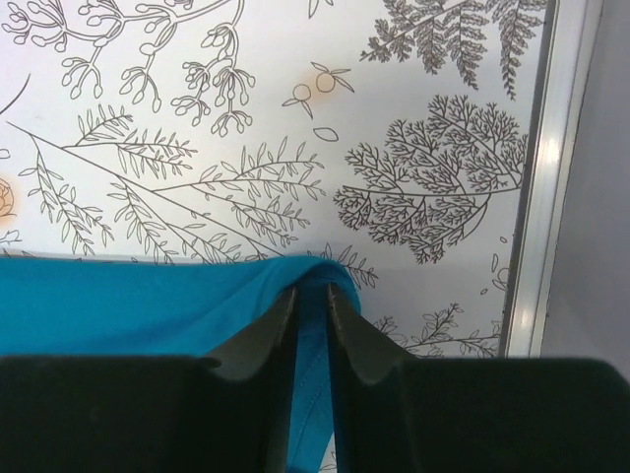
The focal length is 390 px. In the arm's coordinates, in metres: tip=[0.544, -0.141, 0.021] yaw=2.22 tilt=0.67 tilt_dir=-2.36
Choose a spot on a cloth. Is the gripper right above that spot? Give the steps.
Cloth: pixel (69, 307)
Going straight down, the gripper lands at: (311, 290)
Error right in the image ≈ -0.104 m
Error up in the image ≈ -0.011 m
Image right, in the arm's axes = (cos(yaw), sin(yaw)) = (cos(2.22), sin(2.22)) = (-0.605, 0.797)
Image up, in the arm's axes = (-sin(yaw), cos(yaw)) = (-0.797, -0.605)
Move = error right · image right + error up · image up = -0.104 · (-0.605, 0.797) + (-0.011) · (-0.797, -0.605) = (0.072, -0.076) m
Goal = tip + move = (0.544, -0.141) + (0.072, -0.076) = (0.616, -0.217) m
Distance to move = √(0.072² + (-0.076)²) = 0.105 m
Lined up (within 0.02 m)? 0.105 ≥ 0.02, so no
